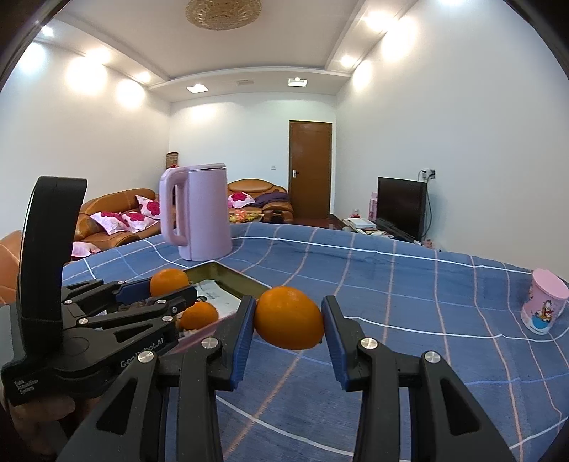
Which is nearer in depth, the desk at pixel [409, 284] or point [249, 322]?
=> It's point [249, 322].
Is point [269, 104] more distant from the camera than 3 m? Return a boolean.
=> true
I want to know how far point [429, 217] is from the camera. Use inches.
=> 56.6 in.
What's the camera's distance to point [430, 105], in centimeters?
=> 119.1 cm, roughly.
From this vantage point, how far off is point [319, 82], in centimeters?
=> 324.3 cm from the camera.
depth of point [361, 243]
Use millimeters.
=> About 428 mm from the camera.
